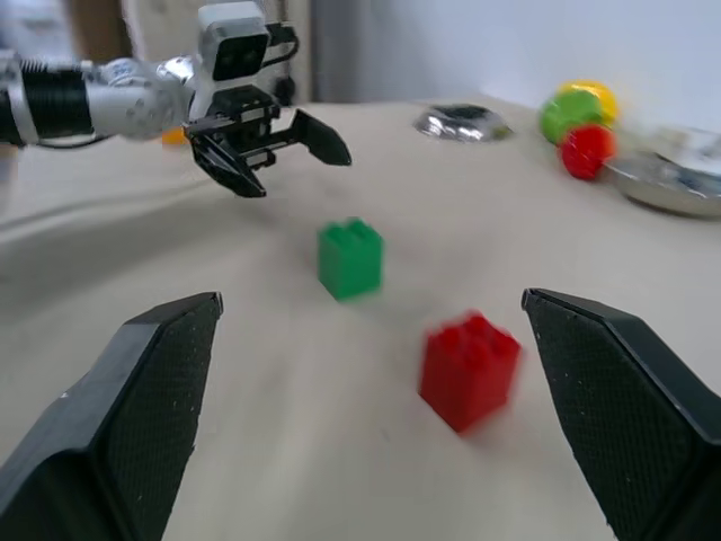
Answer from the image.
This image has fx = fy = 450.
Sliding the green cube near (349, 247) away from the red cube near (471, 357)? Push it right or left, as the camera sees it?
Left.

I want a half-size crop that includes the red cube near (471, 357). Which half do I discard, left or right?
Left.

